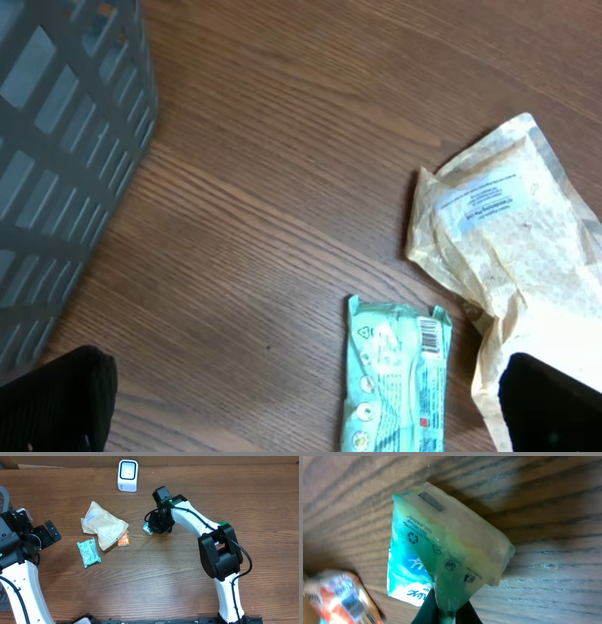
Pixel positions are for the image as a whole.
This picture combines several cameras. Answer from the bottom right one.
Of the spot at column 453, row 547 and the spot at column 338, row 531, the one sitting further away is the spot at column 338, row 531.
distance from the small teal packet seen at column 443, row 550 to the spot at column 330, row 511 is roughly 11.7 centimetres
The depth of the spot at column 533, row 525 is 7.4 centimetres.
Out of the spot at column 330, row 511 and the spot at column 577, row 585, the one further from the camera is the spot at column 330, row 511.
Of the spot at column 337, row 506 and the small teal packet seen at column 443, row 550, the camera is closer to the small teal packet seen at column 443, row 550.
